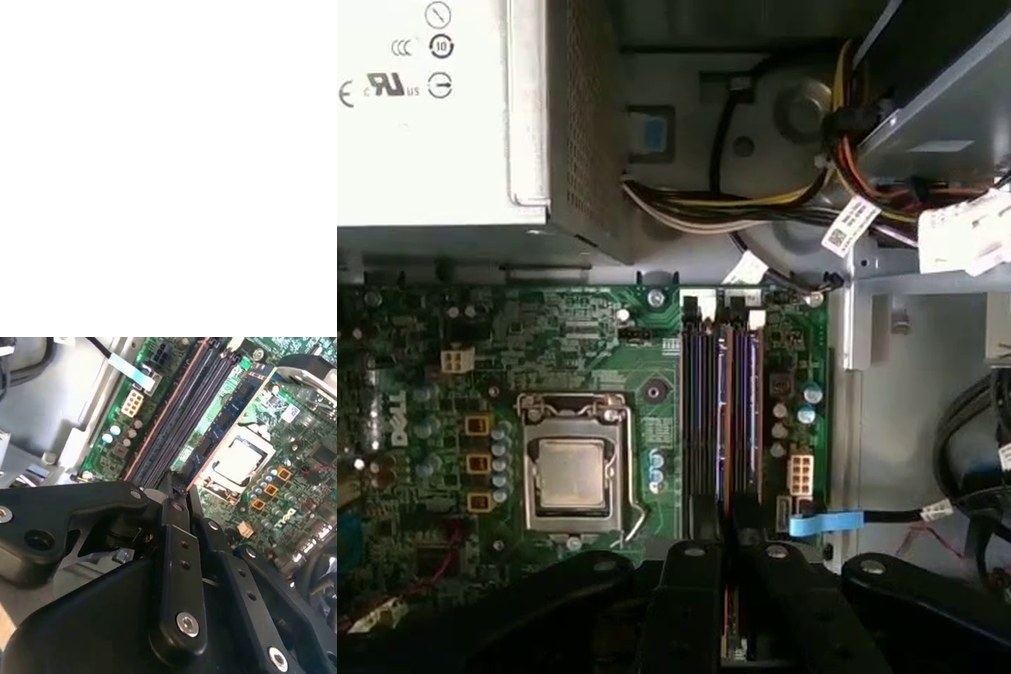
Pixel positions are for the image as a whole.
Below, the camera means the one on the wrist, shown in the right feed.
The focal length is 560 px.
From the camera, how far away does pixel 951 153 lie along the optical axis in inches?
7.92

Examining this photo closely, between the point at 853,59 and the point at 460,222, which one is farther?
the point at 853,59

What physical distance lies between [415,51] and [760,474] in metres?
0.198

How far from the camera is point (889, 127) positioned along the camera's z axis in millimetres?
180

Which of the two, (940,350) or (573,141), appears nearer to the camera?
(573,141)

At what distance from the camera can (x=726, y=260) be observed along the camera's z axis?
0.859 ft

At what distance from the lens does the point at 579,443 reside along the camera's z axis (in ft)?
0.844

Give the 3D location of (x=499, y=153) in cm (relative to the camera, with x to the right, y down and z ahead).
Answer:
(-3.5, -3.7, 11.2)

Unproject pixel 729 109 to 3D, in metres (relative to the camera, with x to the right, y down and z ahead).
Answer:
(0.026, -0.105, 0.257)

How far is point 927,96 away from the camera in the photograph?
150mm

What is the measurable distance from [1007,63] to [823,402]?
0.538ft

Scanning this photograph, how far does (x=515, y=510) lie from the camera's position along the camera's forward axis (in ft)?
0.867

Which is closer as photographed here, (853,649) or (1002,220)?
(853,649)

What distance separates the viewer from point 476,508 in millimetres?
261

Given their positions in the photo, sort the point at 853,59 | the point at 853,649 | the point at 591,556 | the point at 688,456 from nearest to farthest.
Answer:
the point at 853,649, the point at 591,556, the point at 853,59, the point at 688,456

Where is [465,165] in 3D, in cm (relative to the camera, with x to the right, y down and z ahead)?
(-4.2, -3.5, 11.2)

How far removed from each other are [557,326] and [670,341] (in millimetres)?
53

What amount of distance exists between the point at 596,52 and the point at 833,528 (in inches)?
8.30

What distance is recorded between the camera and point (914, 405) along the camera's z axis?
0.897 ft

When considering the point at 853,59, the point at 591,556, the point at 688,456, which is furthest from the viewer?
the point at 688,456

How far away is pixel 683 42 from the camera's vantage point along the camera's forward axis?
25.2 centimetres

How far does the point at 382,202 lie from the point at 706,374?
0.155 m

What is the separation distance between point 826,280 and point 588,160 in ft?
0.440
